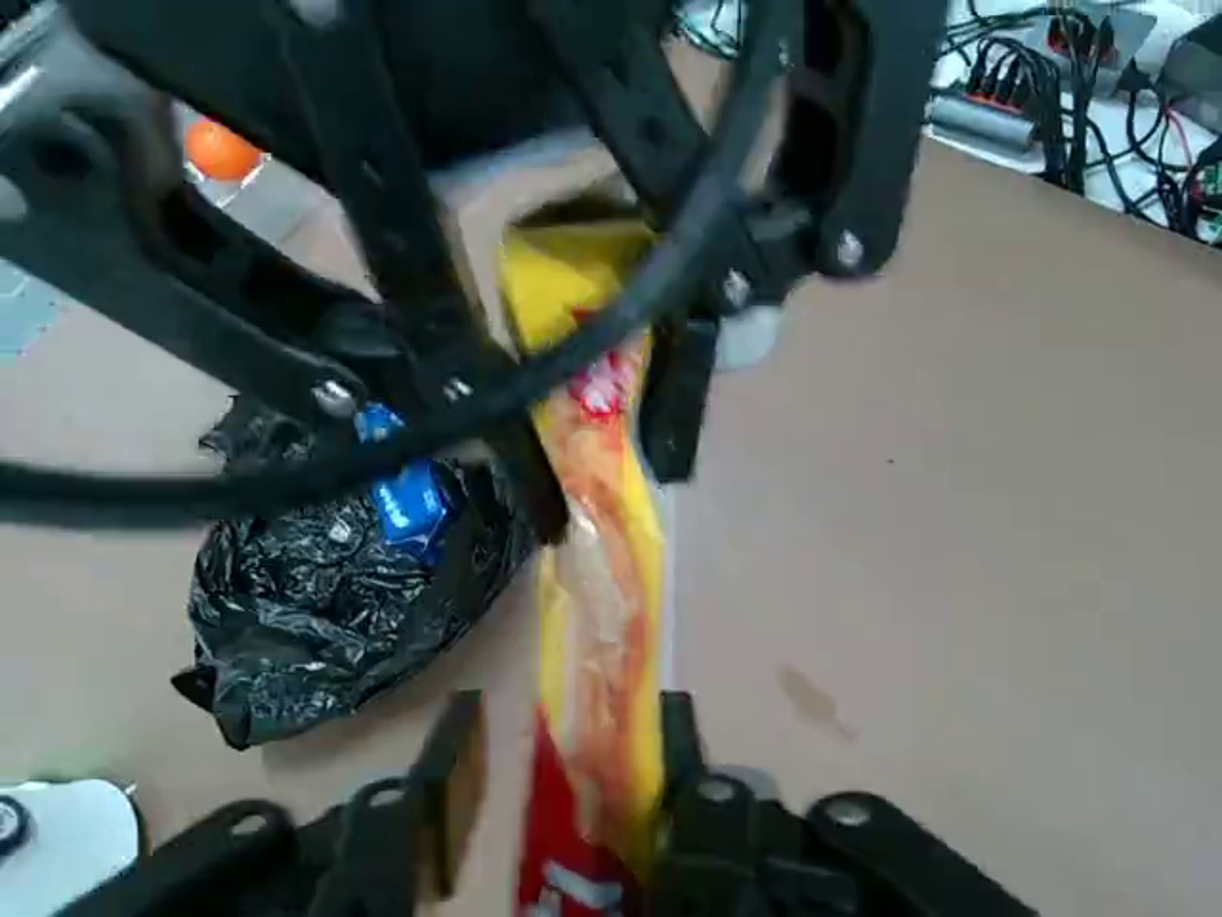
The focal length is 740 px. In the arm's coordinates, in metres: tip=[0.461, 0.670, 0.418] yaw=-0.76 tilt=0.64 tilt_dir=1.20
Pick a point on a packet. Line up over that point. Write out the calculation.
Packet: pixel (594, 575)
Where the gripper would land: (765, 800)
Gap right in the picture ≈ 0.022 m (measured in the arm's xy plane; from this camera angle, the point appears left of the landing spot)
Gap up in the picture ≈ 0.014 m
Picture right, in the arm's axes = (cos(yaw), sin(yaw)) = (cos(-0.76), sin(-0.76)) = (0.725, -0.689)
Picture up, in the arm's axes = (-sin(yaw), cos(yaw)) = (0.689, 0.725)
Move = gap right · picture right + gap up · picture up = 0.022 · (0.725, -0.689) + 0.014 · (0.689, 0.725) = (0.026, -0.005) m
New position = tip + move = (0.461, 0.670) + (0.026, -0.005) = (0.487, 0.665) m
Distance to move = √(0.026² + (-0.005)²) = 0.026 m
Already lined up (within 0.02 m)? 0.026 ≥ 0.02, so no
